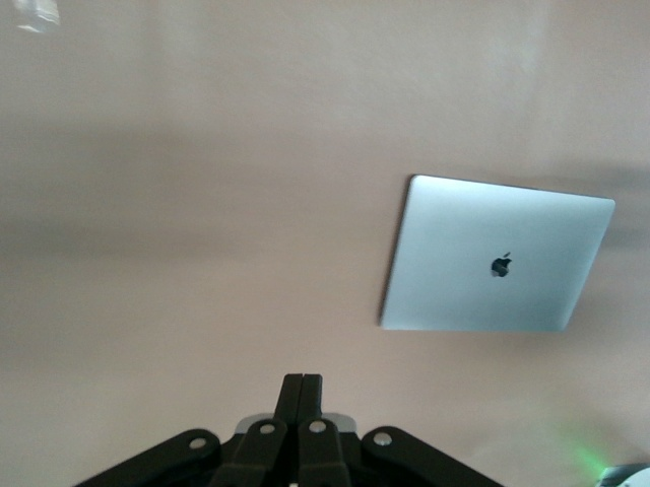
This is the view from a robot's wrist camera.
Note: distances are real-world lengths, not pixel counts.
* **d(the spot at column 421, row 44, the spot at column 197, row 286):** 37.1 centimetres
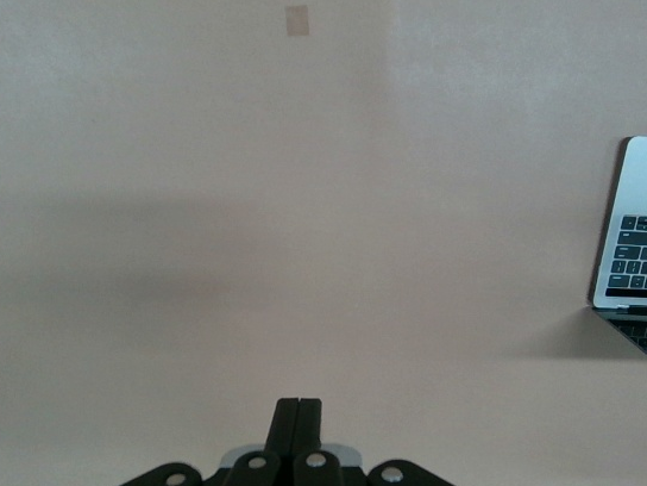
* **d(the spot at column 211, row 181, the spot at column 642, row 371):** 61.0 centimetres
